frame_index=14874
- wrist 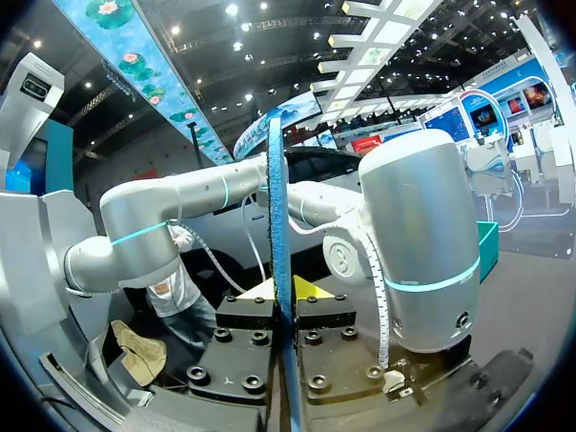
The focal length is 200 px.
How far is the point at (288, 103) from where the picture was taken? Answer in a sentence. The picture puts the point at (288, 103) at a depth of 6.09 m.
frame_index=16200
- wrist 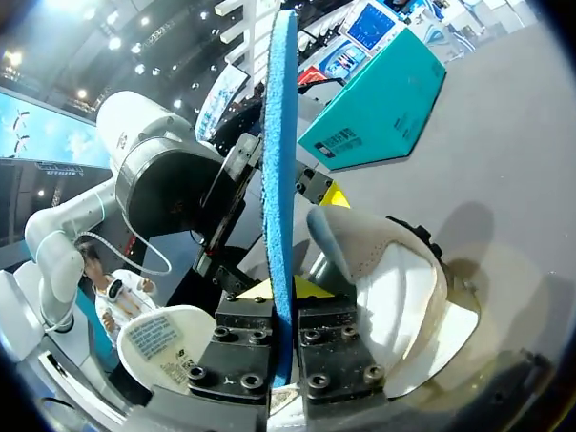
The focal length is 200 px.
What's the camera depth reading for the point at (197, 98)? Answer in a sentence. The point at (197, 98) appears at a camera distance of 5.35 m.
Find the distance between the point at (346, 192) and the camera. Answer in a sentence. The point at (346, 192) is at a depth of 0.40 m.
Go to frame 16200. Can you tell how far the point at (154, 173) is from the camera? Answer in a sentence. The point at (154, 173) is at a depth of 0.10 m.
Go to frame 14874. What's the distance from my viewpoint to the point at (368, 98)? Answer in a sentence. The distance from the camera to the point at (368, 98) is 6.63 m.
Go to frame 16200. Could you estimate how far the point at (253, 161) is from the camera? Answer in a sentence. The camera is separated from the point at (253, 161) by 0.14 m.
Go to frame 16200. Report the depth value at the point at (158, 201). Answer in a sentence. The point at (158, 201) is at a depth of 0.11 m.
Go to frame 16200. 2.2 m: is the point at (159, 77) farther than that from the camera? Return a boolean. true
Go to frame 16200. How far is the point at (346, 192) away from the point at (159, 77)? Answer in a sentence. The real-world distance between the point at (346, 192) and the point at (159, 77) is approximately 6.18 m.
